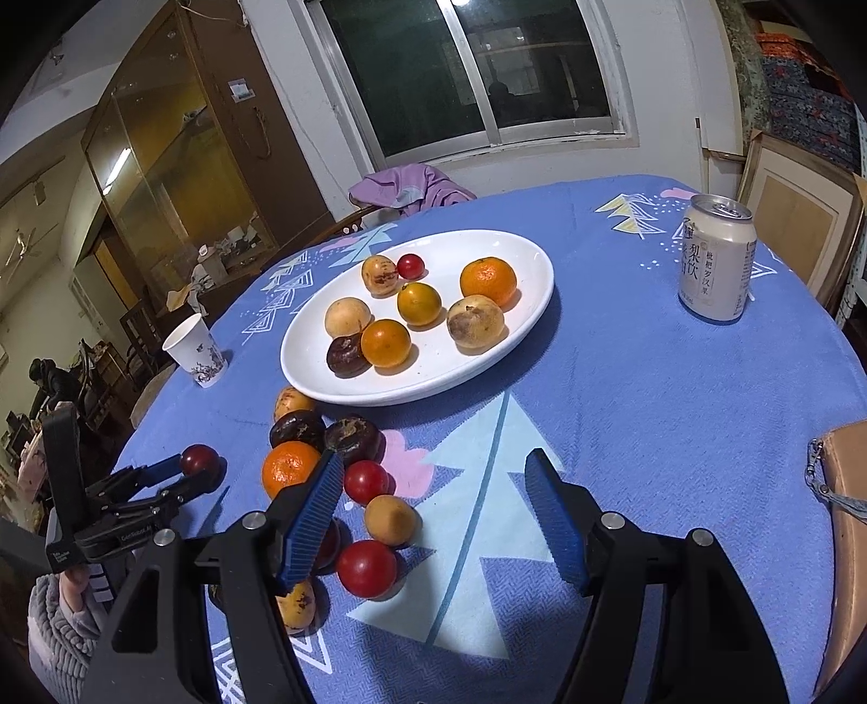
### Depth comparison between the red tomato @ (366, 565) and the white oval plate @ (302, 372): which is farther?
The white oval plate.

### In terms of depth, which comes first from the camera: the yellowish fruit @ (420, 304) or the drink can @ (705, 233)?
That would be the drink can.

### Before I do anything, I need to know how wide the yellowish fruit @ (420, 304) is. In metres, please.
Around 0.038 m, I'd say.

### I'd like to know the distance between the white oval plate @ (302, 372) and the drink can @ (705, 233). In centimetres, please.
Estimated: 33.6 cm.

